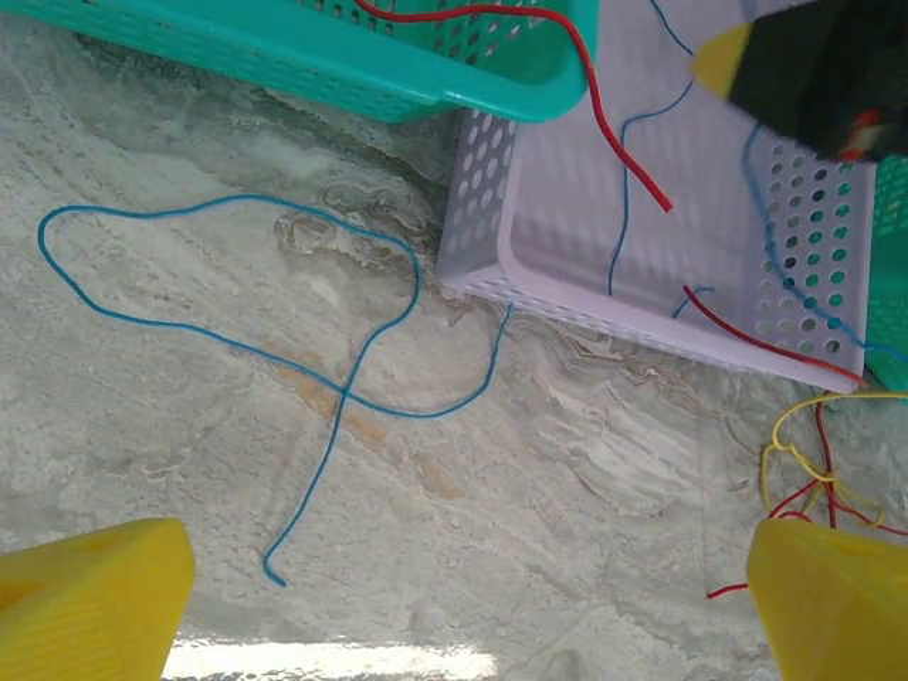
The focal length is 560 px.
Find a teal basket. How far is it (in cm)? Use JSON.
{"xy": [250, 39], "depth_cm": 15.6}
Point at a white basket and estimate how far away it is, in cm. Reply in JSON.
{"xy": [536, 205], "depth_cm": 32.1}
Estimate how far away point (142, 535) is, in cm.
8.3
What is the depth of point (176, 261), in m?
0.236
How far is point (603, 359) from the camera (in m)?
0.340
